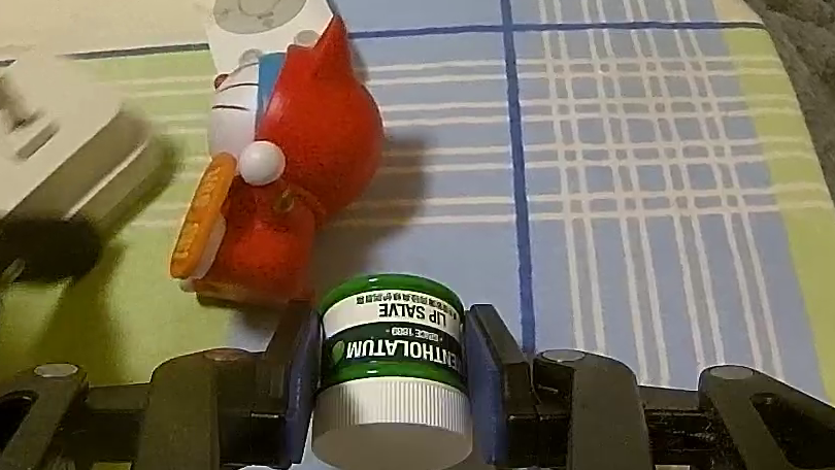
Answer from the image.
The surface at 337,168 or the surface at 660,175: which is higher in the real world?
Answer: The surface at 337,168.
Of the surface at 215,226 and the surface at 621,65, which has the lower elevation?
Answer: The surface at 621,65.
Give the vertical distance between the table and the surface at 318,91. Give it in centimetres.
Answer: 4.1 cm.
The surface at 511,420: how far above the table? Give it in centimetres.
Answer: 7.4 cm.
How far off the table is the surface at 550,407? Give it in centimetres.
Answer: 7.4 cm.
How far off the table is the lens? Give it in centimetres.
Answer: 17.2 cm.
